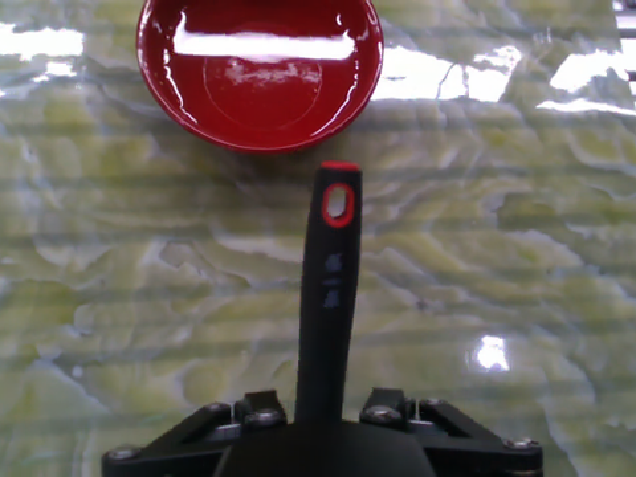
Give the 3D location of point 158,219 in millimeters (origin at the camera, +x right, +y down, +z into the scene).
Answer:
(-110, -13, 417)

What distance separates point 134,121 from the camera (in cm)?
43.3

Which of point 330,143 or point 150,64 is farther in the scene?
point 330,143

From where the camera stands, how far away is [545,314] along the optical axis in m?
0.423

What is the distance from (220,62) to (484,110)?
8.00 inches

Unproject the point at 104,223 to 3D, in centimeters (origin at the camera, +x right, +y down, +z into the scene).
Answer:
(-14.6, -1.0, 41.3)

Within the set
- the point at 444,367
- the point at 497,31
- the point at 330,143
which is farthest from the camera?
the point at 497,31

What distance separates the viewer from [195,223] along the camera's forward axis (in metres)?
0.419

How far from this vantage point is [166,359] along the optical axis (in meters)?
0.395

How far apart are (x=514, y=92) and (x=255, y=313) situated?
10.42 inches

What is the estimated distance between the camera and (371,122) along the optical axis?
45.0 centimetres

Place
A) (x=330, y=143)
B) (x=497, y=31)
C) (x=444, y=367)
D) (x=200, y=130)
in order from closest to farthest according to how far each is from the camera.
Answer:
(x=200, y=130)
(x=444, y=367)
(x=330, y=143)
(x=497, y=31)

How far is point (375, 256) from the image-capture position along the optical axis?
424mm

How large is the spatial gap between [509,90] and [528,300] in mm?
166

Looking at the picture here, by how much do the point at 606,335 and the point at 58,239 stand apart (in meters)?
0.385

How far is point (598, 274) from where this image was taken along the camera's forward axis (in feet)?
1.422

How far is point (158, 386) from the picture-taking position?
1.281 feet

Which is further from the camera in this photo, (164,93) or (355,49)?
(355,49)

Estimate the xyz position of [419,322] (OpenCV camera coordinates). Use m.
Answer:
(0.071, 0.058, 0.415)

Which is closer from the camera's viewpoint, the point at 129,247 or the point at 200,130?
the point at 200,130

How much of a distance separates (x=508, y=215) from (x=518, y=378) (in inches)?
4.61

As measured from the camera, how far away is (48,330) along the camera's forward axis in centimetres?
39.4

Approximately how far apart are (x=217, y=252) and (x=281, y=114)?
110 millimetres
